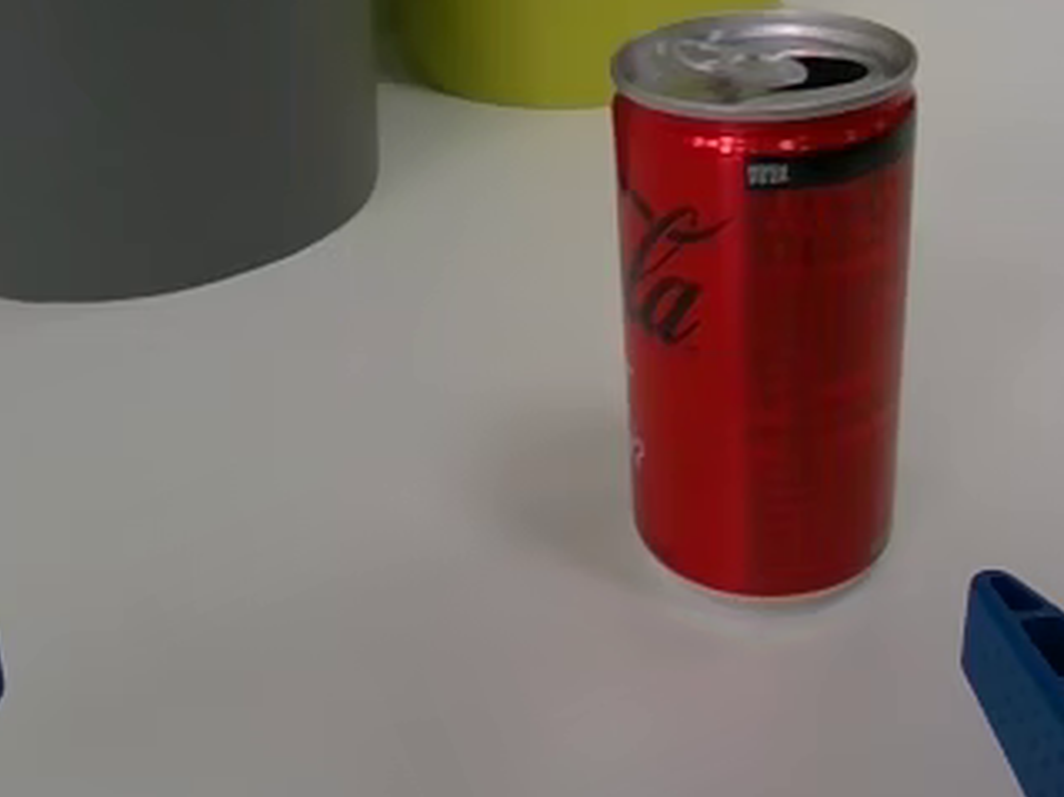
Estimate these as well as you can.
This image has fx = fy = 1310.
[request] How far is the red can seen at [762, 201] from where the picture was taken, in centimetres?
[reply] 21.1 cm.
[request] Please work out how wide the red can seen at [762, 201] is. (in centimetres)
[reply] 4.9 cm.
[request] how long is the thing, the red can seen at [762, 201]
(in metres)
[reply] 0.110 m.
